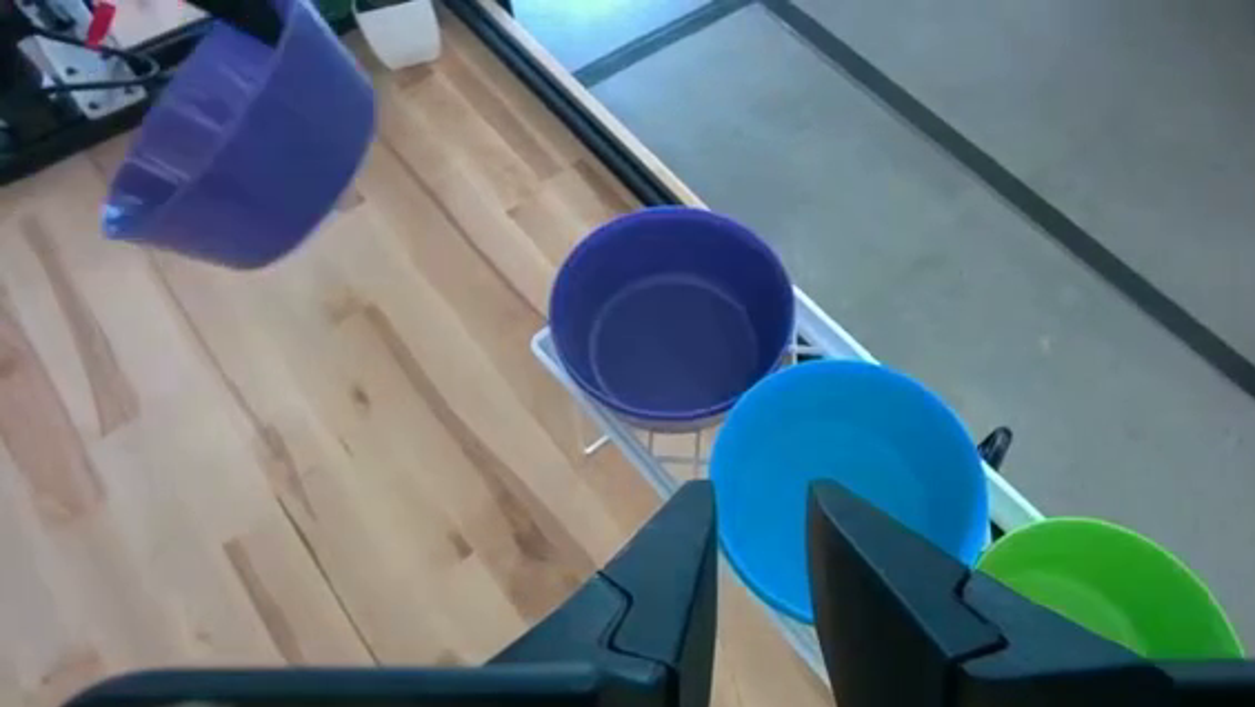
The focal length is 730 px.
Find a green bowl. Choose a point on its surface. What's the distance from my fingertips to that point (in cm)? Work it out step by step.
Where the fingertips would meet: pixel (780, 522), depth ≈ 10.9 cm
Green bowl: pixel (1078, 563), depth ≈ 32.4 cm
Ahead = object depth - fingertip depth = 32.4 - 10.9 = 21.5 cm
Right of the fingertips ≈ 15.5 cm
Down from the fingertips ≈ 5.6 cm
Distance = sqrt(ahead^2 + right^2 + down^2) = sqrt(21.5^2 + 15.5^2 + 5.6^2) = 27.1 cm
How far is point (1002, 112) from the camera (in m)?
1.87
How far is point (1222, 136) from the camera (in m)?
1.86
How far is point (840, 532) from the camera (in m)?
0.09
